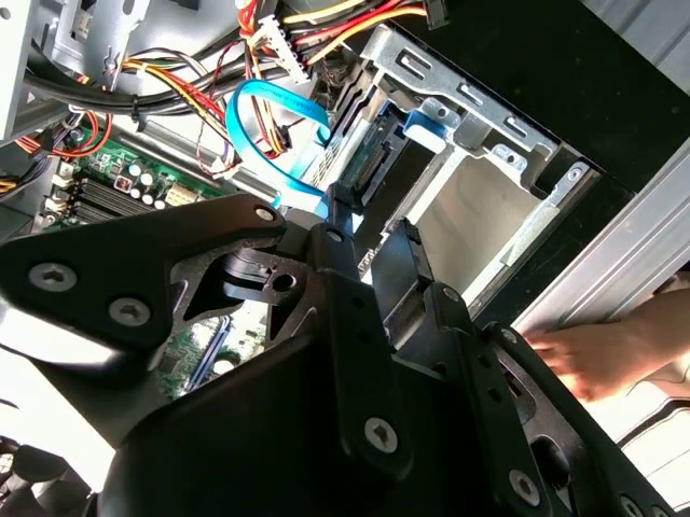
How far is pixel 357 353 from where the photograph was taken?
0.079m

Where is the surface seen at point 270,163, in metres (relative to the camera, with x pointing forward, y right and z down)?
(0.157, -0.027, -0.034)

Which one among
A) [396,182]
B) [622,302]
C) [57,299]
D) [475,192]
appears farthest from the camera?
[622,302]

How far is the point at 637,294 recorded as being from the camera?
0.422m

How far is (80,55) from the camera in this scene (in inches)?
9.03

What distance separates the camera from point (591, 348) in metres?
0.415

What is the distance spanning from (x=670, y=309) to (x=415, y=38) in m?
0.444

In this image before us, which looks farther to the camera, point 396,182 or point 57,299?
point 396,182

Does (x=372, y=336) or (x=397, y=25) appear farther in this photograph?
(x=397, y=25)

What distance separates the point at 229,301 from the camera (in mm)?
109

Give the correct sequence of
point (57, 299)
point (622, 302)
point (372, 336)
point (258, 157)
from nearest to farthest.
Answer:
point (57, 299) → point (372, 336) → point (258, 157) → point (622, 302)

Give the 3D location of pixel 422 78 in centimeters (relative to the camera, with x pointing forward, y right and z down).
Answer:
(14.5, 2.7, -6.1)

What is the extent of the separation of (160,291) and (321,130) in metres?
0.174

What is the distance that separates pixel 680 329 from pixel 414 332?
45.0cm

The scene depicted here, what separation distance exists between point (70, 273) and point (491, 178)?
0.756ft

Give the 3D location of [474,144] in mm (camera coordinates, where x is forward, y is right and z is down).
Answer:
(177, 54, -46)

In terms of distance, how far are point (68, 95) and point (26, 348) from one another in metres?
0.203

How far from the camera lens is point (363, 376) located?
0.074 metres

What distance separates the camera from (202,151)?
1.036 feet

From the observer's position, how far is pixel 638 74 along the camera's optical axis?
144mm

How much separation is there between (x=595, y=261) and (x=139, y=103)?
400 millimetres

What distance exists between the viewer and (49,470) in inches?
12.26

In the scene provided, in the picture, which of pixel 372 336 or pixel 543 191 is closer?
pixel 372 336
